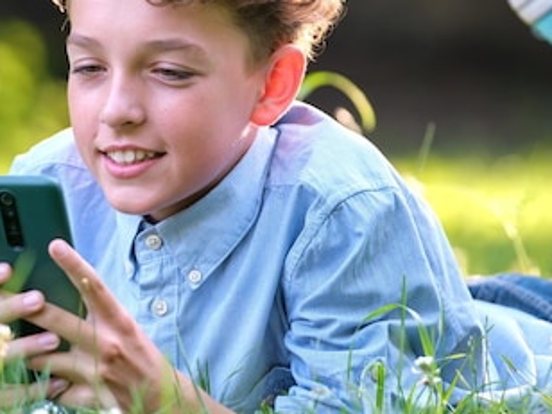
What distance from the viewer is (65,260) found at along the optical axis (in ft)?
7.91

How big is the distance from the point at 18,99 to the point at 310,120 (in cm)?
602

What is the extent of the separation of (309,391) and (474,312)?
33 centimetres

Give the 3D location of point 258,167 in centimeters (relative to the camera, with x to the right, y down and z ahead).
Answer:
(-3, -7, 282)

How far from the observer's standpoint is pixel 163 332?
285 cm

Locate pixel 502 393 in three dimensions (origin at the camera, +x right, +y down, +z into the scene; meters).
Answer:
(0.35, 0.29, 2.64)

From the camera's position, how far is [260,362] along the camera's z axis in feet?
9.18

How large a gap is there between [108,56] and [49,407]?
554 millimetres

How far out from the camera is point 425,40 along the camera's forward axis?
1228 centimetres

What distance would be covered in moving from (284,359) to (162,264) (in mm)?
261

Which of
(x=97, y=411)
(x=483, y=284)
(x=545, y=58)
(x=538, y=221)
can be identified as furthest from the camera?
(x=545, y=58)

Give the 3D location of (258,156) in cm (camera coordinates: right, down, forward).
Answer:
(-3, -8, 283)

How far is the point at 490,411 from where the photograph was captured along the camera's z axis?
2620 millimetres

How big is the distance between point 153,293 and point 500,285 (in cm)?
85

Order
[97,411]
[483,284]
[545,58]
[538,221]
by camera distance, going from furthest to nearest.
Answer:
1. [545,58]
2. [538,221]
3. [483,284]
4. [97,411]

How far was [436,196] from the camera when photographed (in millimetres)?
6724

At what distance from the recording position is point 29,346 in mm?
2501

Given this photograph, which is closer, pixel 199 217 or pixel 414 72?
pixel 199 217

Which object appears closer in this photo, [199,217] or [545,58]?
[199,217]

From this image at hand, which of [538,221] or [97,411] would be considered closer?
[97,411]

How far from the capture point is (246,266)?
2.77 metres

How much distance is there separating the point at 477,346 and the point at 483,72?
9322 millimetres

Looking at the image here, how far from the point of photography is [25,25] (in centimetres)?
1086
